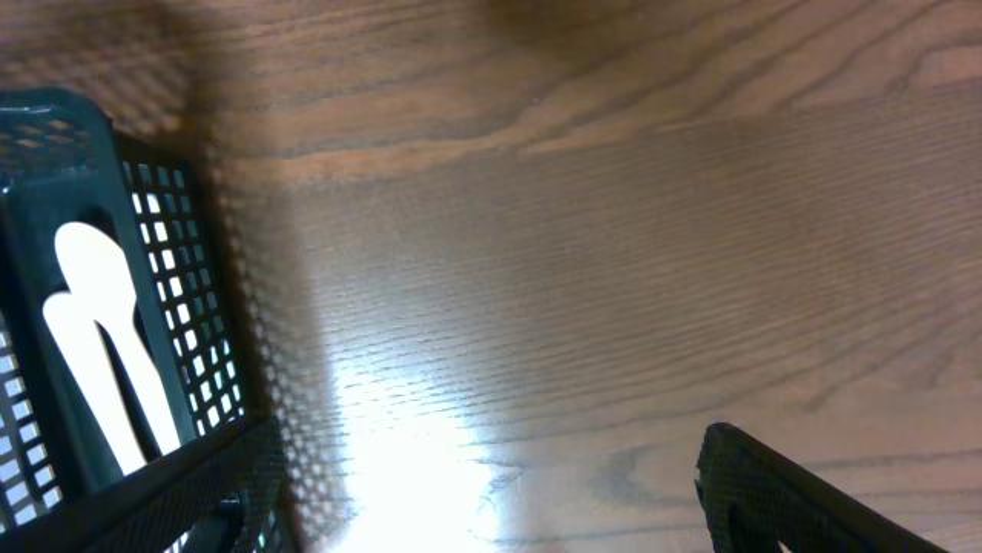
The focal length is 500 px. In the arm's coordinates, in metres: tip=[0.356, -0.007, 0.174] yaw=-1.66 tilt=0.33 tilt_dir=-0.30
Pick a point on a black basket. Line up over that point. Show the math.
Black basket: pixel (83, 175)
Where the gripper would land: (464, 303)
Error right in the image ≈ -0.195 m
Error up in the image ≈ 0.067 m
Image right, in the arm's axes = (cos(yaw), sin(yaw)) = (cos(-1.66), sin(-1.66)) = (-0.089, -0.996)
Image up, in the arm's axes = (-sin(yaw), cos(yaw)) = (0.996, -0.089)
Move = error right × image right + error up × image up = -0.195 × (-0.089, -0.996) + 0.067 × (0.996, -0.089) = (0.084, 0.188) m
New position = tip + move = (0.356, -0.007) + (0.084, 0.188) = (0.440, 0.181) m
Length of the move = √(0.084² + 0.188²) = 0.206 m
Lined up before moving (within 0.02 m)? 0.206 ≥ 0.02, so no
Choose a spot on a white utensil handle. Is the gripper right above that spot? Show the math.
White utensil handle: pixel (72, 327)
Where the gripper would land: (464, 303)
Error right in the image ≈ -0.203 m
Error up in the image ≈ -0.010 m
Image right, in the arm's axes = (cos(yaw), sin(yaw)) = (cos(-1.66), sin(-1.66)) = (-0.089, -0.996)
Image up, in the arm's axes = (-sin(yaw), cos(yaw)) = (0.996, -0.089)
Move = error right × image right + error up × image up = -0.203 × (-0.089, -0.996) + (-0.010) × (0.996, -0.089) = (0.008, 0.203) m
New position = tip + move = (0.356, -0.007) + (0.008, 0.203) = (0.364, 0.196) m
Length of the move = √(0.008² + 0.203²) = 0.203 m
Lined up (within 0.02 m)? 0.203 ≥ 0.02, so no
